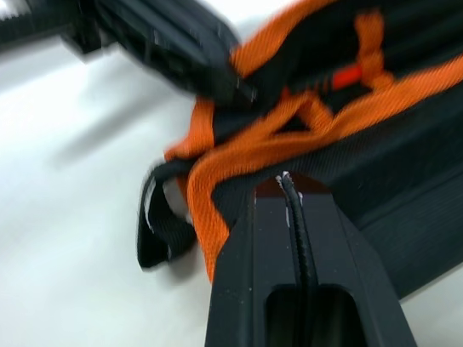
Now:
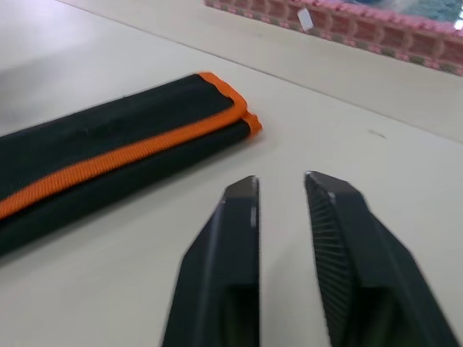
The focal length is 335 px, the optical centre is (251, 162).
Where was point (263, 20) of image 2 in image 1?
out of view
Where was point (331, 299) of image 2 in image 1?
on the gripper
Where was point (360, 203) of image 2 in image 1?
on the gripper
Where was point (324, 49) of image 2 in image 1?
out of view
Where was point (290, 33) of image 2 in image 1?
out of view
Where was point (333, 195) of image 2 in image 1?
on the gripper
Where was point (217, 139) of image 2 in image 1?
out of view
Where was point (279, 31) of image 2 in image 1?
out of view
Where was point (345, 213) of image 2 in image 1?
on the gripper
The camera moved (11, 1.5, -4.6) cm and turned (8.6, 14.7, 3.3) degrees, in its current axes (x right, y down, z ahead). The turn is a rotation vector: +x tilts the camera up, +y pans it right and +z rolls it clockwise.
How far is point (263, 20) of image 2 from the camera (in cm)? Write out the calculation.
Match in image 1: out of view, so can't triangulate
Depth by eye ≈ 37.5 cm
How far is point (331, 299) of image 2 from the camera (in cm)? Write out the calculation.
Match in image 1: it moves with the camera, so can't triangulate
Depth by eye ≈ 7.3 cm
